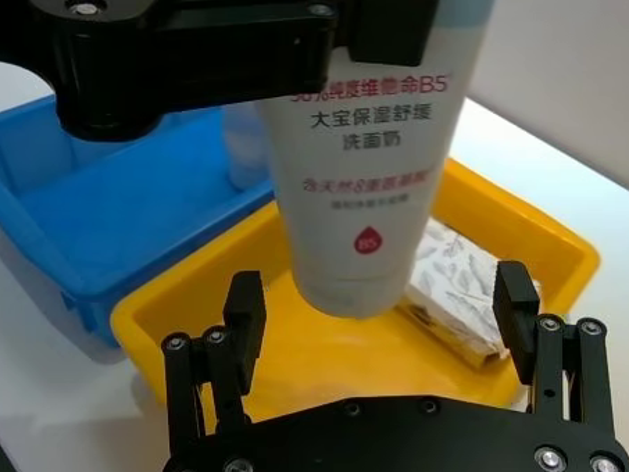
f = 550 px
Please tell me the depth of the spot at pixel (624,350) as seen from the camera. (in meters) Return JSON.
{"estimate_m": 0.372}
If I'm looking through this camera, how far away is the spot at pixel (371,329) (meters)? Return JSON.
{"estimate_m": 0.369}
Depth of the spot at pixel (351,363) from the viewer (meters)? Return JSON.
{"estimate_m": 0.353}
What distance is the spot at pixel (310,127) from the camera at (meters)? Return JSON.
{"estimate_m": 0.135}
Tell me which of the spot at pixel (556,145) and the spot at pixel (422,74) sits nearer to the lens. Return JSON.
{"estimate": "spot at pixel (422,74)"}
